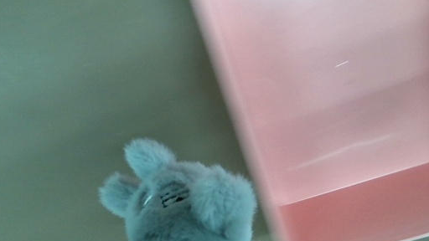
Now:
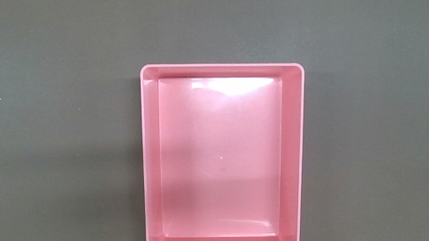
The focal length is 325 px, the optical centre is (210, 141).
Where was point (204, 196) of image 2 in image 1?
[326, 132]
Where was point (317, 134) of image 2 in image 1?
out of view
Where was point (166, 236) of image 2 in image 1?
[283, 204]
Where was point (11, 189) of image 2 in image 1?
[48, 209]
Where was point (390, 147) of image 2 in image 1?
out of view
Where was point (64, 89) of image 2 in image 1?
[52, 38]
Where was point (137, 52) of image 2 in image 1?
out of view
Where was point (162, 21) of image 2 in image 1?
out of view
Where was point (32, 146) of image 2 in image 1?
[46, 143]
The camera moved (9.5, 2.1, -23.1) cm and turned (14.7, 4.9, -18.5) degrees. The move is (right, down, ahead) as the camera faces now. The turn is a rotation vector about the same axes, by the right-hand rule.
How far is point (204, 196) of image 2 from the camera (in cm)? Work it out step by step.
Same point in image 1: (326, 132)
Lens distortion: small
Without the rotation = (326, 132) rotated by (-14.7, -4.9, 18.5) degrees = (283, 248)
Disparity in x = 283 - 204 = 79 px
Pixels from centre = 283 - 210 = 73 px
Depth = (focal length * move right - pixels from centre * move ahead) / disparity = (325 * 9.5 - 73 * (-23.1)) / 79 = (3087.5 - (-1686.3)) / 79 = 4773.8 / 79 = 60.4 cm
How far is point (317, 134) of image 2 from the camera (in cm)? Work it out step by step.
Same point in image 1: out of view, so can't triangulate
Estimated depth ~ 58.4 cm
